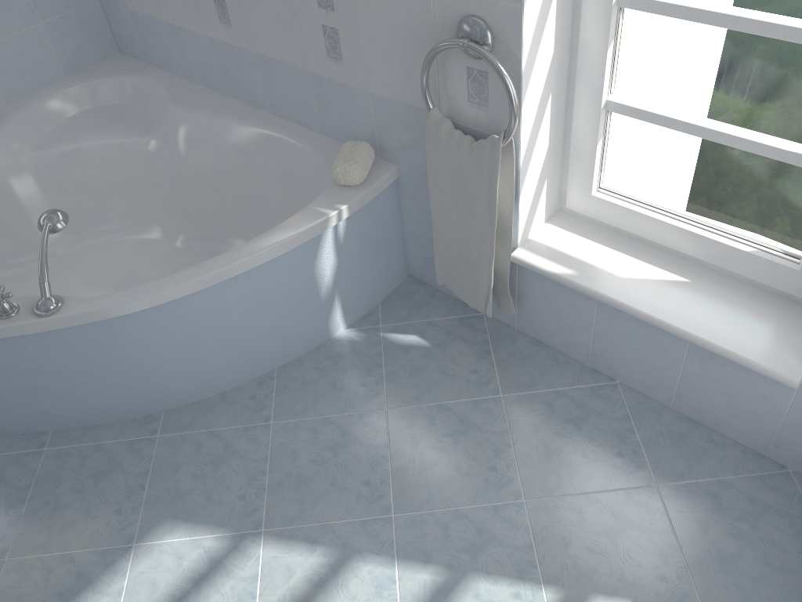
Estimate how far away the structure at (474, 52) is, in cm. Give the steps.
Opposite edges: (469, 16), (504, 145)
Physical span ≈ 32.1 cm
Apparent span = sqrt((504 - 469)^2 + (145 - 16)^2) = 134 px
Focal length ≈ 690 px
Depth = focal length * physical span / apparent span = 690 * 32.1 / 134 = 165.3 cm
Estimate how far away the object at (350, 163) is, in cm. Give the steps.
Opposite edges: (352, 140), (352, 186)
Physical span ≈ 13.5 cm
Apparent span = 186 - 140 = 46 px
Depth = focal length * physical span / apparent span = 690 * 13.5 / 46 = 202.5 cm
